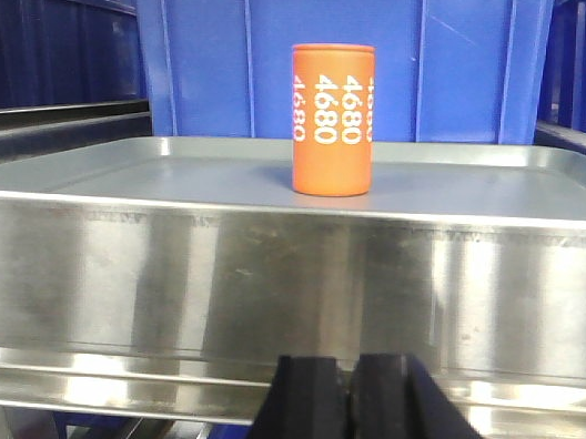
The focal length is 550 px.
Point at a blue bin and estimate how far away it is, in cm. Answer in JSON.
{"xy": [458, 73], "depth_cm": 43.7}
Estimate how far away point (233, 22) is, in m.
0.434
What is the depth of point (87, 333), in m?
0.233
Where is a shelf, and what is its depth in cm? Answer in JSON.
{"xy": [353, 278], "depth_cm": 21.7}
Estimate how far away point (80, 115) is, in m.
0.526
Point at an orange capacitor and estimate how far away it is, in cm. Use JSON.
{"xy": [333, 119], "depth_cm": 29.0}
